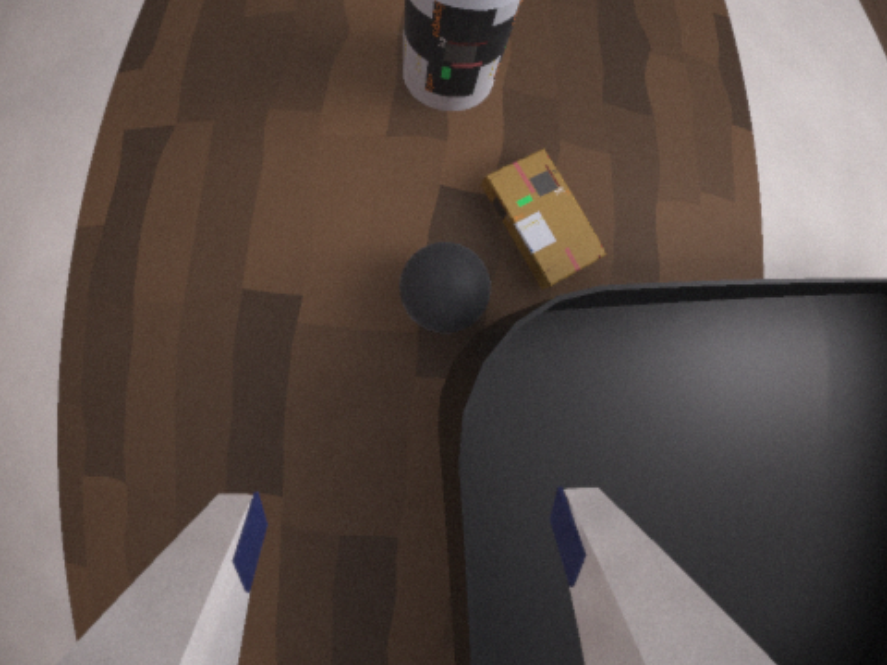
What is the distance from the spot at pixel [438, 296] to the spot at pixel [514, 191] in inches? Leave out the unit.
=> 2.8
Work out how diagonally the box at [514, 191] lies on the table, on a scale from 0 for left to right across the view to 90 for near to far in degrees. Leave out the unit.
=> 61
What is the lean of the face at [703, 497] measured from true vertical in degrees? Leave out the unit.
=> 90
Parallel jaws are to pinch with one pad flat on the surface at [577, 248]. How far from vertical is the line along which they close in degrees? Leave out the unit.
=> 0
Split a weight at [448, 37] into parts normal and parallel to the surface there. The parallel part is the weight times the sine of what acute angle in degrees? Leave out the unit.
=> 90
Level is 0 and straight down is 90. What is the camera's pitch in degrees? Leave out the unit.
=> 84
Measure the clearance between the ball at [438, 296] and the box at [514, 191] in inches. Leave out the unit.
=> 1.0
